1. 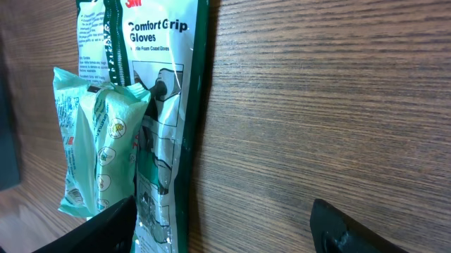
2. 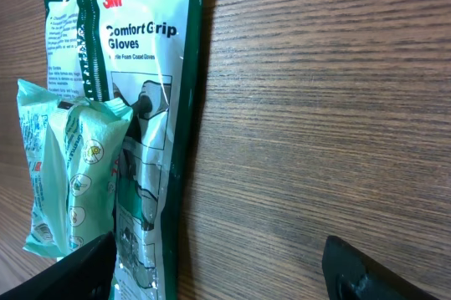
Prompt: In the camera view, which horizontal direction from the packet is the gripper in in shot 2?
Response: right

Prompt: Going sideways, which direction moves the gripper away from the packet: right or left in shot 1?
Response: right

